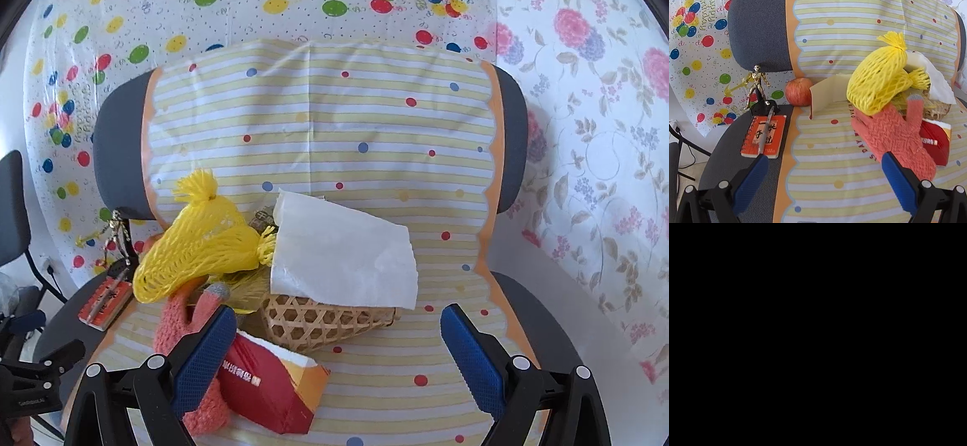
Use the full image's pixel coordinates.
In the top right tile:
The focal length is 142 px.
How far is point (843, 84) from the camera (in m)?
0.33
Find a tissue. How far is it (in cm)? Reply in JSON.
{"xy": [938, 83], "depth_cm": 22.3}
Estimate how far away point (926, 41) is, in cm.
29.1
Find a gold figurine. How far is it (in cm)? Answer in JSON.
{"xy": [757, 83], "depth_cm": 30.3}
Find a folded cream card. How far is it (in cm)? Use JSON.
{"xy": [825, 94], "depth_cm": 32.0}
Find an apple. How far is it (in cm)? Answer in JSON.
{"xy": [799, 91], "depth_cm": 31.5}
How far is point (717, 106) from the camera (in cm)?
47.3
